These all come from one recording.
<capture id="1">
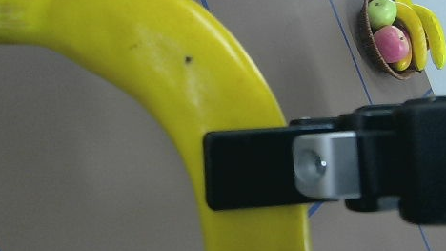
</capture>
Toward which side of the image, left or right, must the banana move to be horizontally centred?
right
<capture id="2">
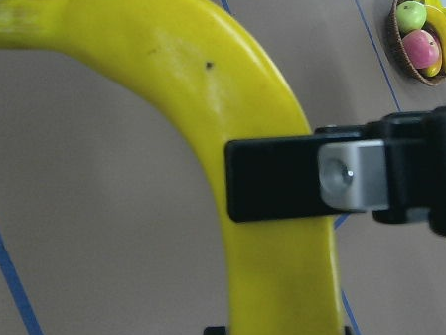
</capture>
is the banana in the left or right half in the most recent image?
left
